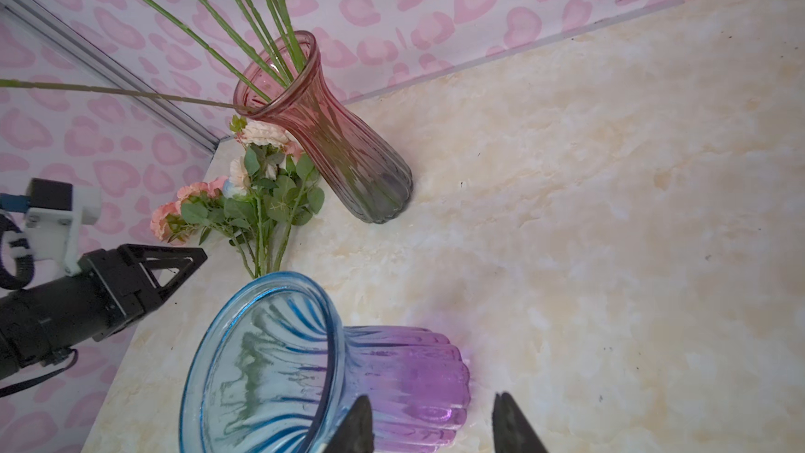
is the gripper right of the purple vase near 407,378 Yep
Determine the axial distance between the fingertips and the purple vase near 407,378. Roughly 9.4 centimetres
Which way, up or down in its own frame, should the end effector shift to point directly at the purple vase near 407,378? Down
